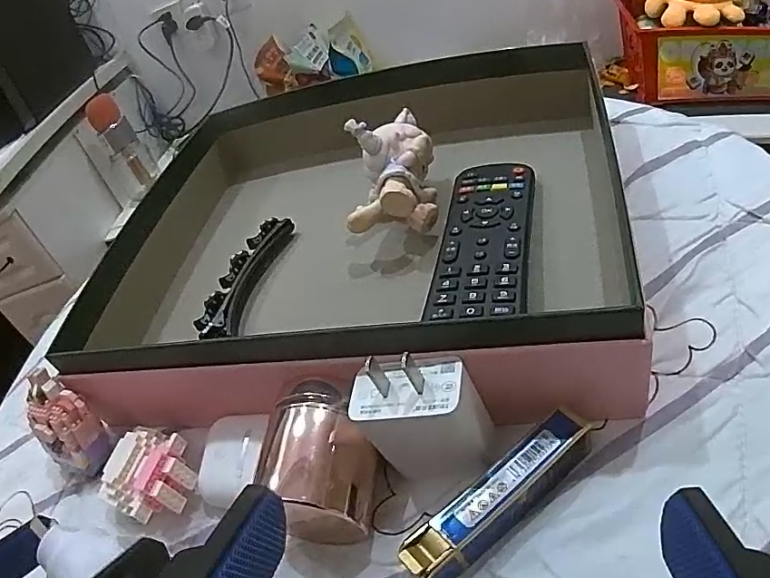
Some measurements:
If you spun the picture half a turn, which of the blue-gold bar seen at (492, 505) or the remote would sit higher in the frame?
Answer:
the blue-gold bar
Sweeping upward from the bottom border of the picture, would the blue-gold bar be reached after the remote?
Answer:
no
